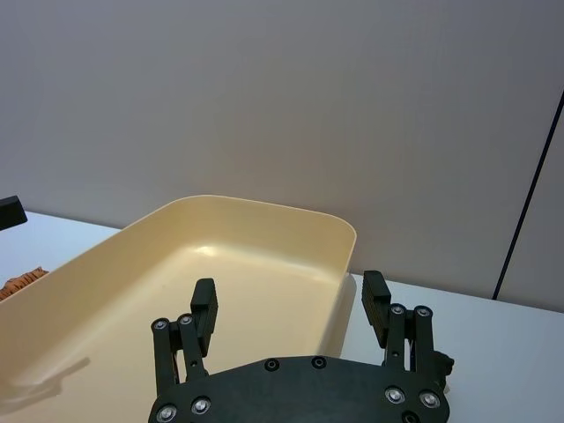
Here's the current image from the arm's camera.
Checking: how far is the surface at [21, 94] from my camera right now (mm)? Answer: Depth: 502mm.
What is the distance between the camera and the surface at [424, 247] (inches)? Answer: 16.1in from the camera.
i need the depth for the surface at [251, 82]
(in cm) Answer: Depth: 38.9cm.
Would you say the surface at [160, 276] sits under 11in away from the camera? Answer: nope
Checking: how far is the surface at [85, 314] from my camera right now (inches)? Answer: The camera is 13.7in from the surface at [85, 314].
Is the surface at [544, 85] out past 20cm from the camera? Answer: yep
